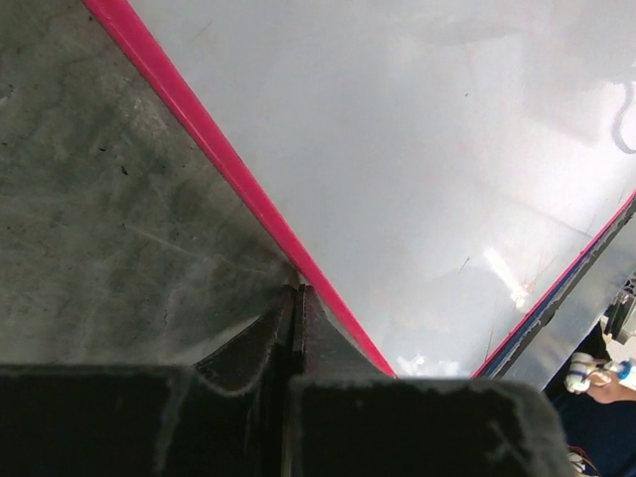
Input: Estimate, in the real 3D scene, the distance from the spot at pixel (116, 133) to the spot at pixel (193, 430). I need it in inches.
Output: 2.8in
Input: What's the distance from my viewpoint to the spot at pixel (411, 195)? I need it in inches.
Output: 6.7in
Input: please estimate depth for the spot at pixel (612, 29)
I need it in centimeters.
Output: 20.8cm
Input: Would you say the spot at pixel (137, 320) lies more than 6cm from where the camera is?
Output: Yes
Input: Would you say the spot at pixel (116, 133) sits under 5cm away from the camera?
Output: No
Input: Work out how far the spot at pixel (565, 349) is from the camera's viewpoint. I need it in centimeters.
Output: 69.0cm
